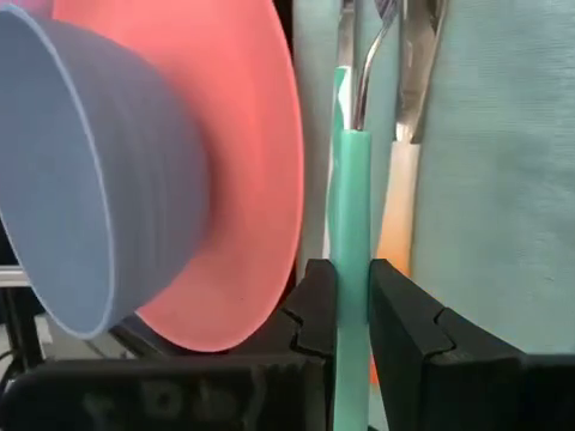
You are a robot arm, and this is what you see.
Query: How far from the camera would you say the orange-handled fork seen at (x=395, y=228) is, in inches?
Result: 5.4
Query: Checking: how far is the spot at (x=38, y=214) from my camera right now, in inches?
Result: 9.6
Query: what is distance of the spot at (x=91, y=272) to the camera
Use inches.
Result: 9.3
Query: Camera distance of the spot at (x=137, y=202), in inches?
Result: 6.2
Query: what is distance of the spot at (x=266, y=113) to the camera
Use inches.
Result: 6.9
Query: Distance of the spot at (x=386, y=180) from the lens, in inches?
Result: 5.5
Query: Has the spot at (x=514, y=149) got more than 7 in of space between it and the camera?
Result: no
